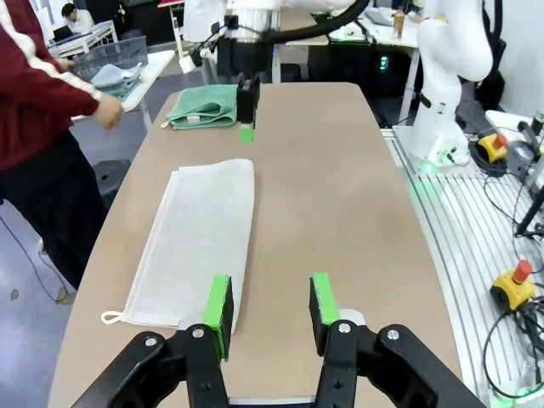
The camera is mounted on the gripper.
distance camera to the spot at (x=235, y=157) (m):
0.66
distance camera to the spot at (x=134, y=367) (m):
0.08
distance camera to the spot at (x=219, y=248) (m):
0.50
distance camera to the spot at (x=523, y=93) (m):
2.17
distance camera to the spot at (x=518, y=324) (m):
0.48
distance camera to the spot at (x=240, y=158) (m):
0.66
